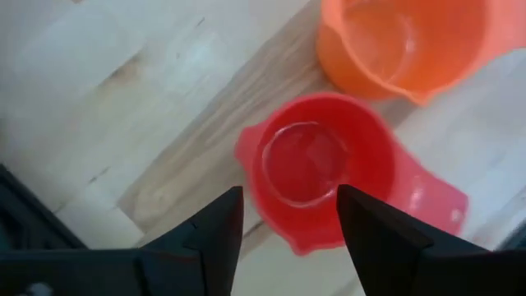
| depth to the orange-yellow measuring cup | 18.9 cm |
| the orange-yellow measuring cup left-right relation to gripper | right |
